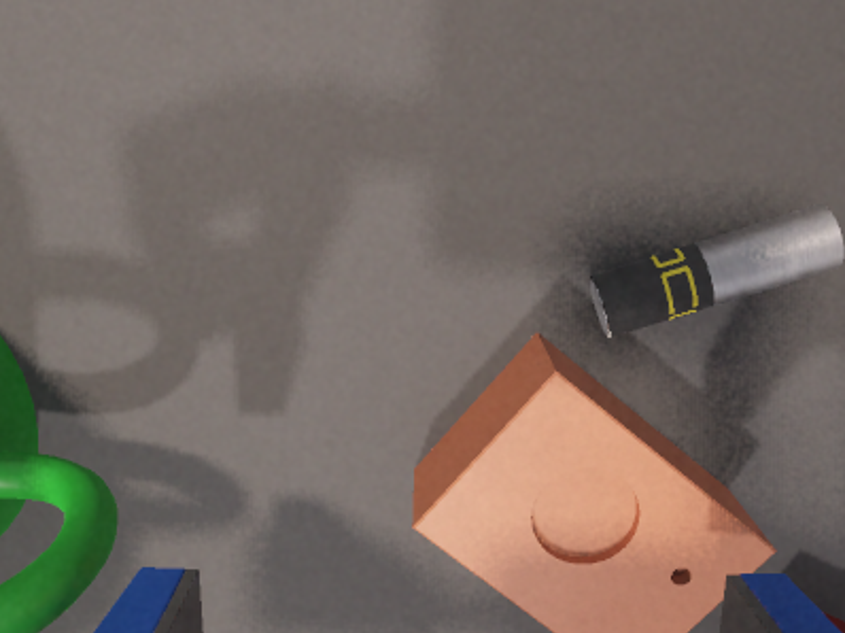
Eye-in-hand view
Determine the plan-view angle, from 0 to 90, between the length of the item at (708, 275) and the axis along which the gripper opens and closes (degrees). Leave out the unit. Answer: 19
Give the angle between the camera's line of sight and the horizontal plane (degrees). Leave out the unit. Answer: 76
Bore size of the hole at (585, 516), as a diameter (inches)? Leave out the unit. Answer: 0.9
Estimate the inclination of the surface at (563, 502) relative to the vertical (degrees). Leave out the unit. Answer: 90
